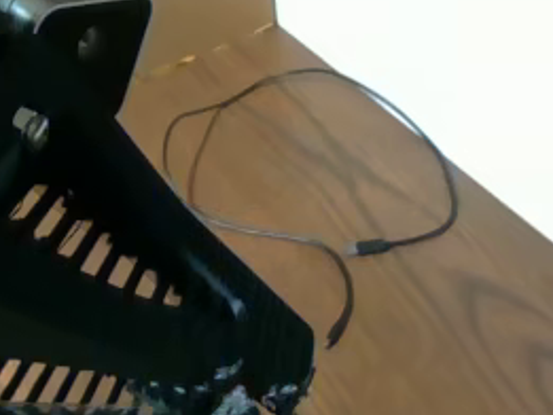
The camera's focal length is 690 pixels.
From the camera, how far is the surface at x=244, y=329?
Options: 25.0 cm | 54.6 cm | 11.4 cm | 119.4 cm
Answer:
11.4 cm
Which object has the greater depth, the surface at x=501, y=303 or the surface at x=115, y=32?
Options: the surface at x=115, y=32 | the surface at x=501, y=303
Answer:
the surface at x=501, y=303
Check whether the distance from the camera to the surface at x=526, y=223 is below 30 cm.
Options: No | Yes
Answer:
No
